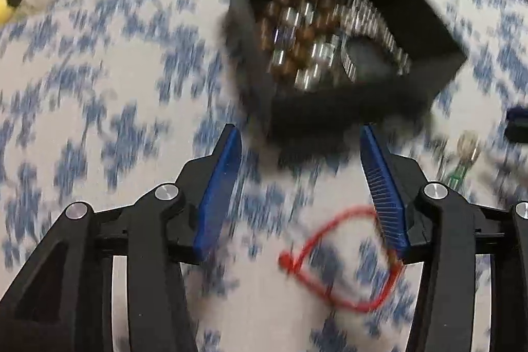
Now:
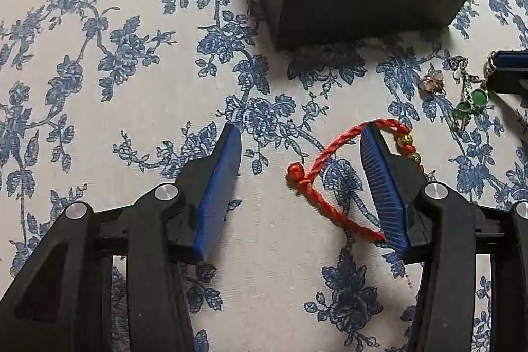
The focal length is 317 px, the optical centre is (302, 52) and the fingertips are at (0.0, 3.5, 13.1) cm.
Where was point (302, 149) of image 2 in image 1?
[292, 237]
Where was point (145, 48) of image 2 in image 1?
[144, 139]
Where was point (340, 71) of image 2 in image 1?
[326, 159]
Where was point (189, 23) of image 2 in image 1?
[184, 114]
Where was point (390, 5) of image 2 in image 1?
[374, 100]
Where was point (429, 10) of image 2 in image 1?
[412, 94]
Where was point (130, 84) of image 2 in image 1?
[132, 176]
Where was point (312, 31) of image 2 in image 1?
[300, 123]
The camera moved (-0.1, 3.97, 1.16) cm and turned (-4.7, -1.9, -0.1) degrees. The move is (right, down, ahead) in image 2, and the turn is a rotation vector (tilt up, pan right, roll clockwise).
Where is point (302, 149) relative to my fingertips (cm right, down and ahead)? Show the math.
Same point in image 1: (292, 237)
Lens distortion: too large to triangulate
Depth by eye ≈ 14.1 cm
Right of the camera ≈ 0.0 cm
Down from the camera ≈ 4.5 cm
From the fingertips = (right, down, depth) − fingertips = (0.0, 4.5, 14.1) − (0.0, 3.5, 13.1) = (0.0, 1.0, 1.0) cm
Between the fingers? maybe
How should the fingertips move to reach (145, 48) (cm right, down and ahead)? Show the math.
Same point in image 1: (144, 139)
Lens distortion: too large to triangulate
Depth by eye ≈ 16.1 cm
Right of the camera ≈ -8.7 cm
Down from the camera ≈ -0.2 cm
From the fingertips = (right, down, depth) − fingertips = (-8.7, -0.2, 16.1) − (0.0, 3.5, 13.1) = (-8.7, -3.7, 3.0) cm
Between the fingers? no
